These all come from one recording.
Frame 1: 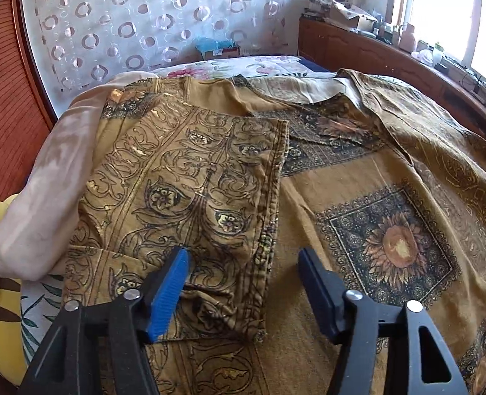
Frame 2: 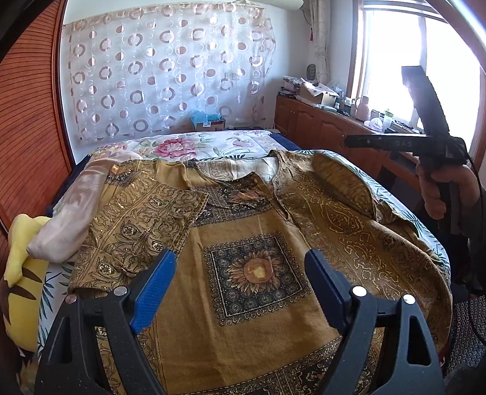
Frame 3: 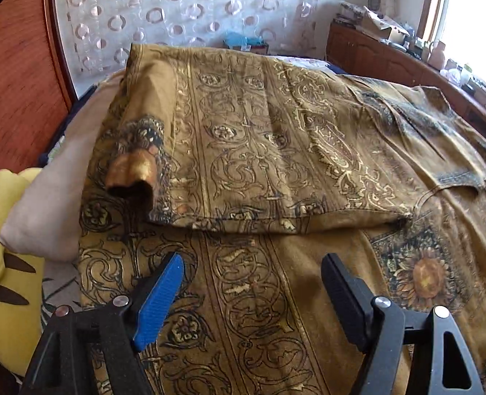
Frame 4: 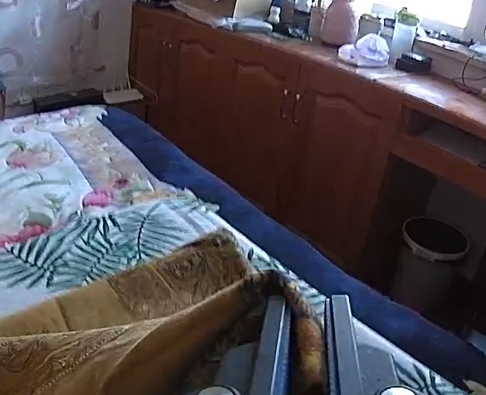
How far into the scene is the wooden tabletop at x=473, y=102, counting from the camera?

That's 120.1 cm.

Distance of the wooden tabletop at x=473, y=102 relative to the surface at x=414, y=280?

They're about 60.5 cm apart.

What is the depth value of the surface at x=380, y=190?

Roughly 132.1 cm from the viewpoint.

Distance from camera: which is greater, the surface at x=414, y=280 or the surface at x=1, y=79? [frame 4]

That would be the surface at x=1, y=79.

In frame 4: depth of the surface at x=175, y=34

The surface at x=175, y=34 sits about 181.1 cm away.

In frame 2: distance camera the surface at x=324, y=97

The depth is 146.8 cm.

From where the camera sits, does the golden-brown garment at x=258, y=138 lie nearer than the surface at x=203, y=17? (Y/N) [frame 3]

Y

